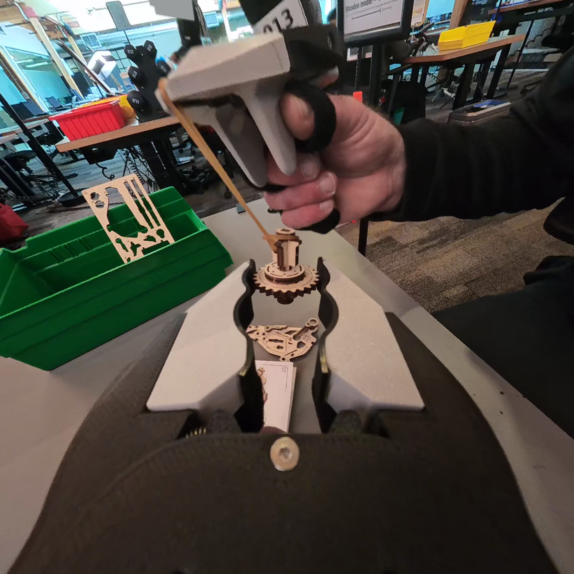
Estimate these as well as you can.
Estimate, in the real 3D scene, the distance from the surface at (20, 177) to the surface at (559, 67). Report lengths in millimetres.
4552 mm

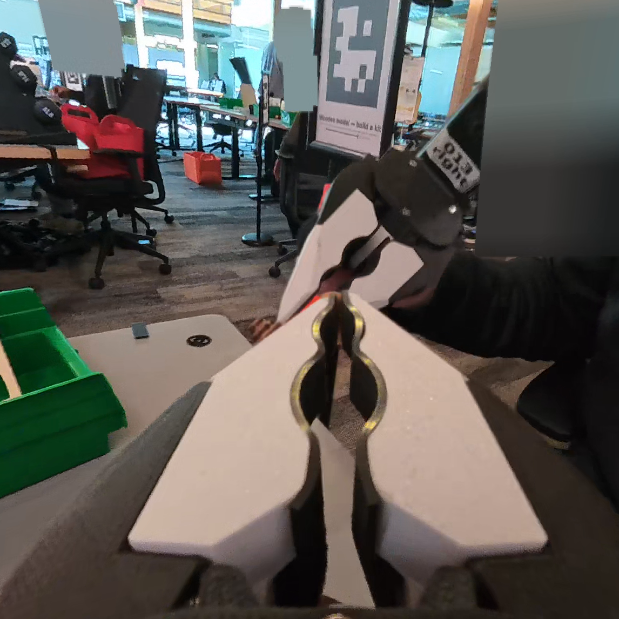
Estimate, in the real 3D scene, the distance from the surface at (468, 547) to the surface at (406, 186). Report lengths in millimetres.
256 mm

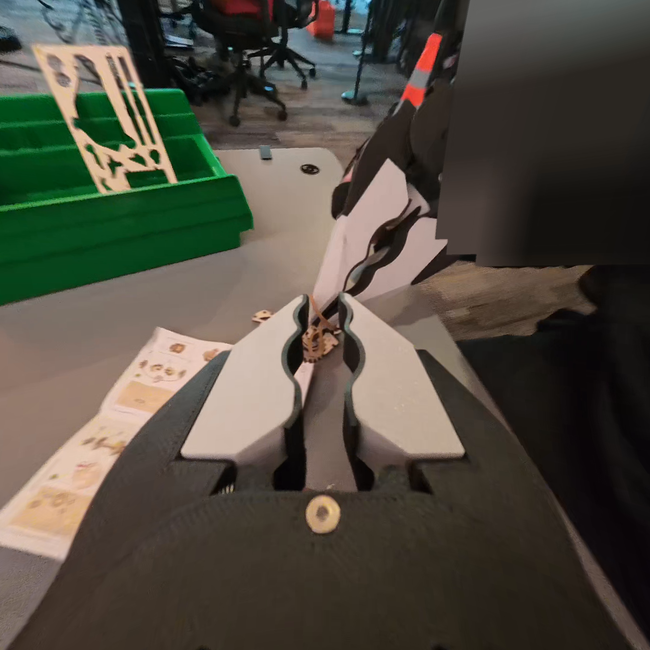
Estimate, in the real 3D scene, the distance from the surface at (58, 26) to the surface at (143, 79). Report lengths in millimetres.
2692 mm

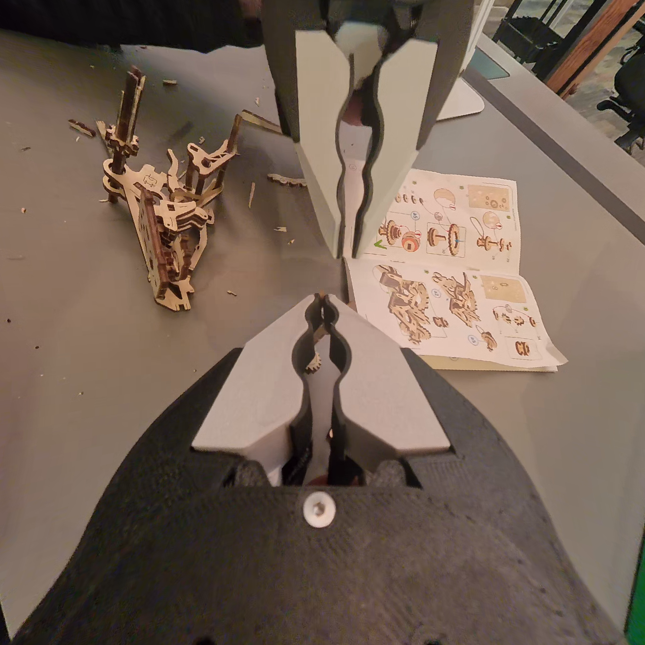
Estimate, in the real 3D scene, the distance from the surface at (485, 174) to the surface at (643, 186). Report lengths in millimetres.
277 mm

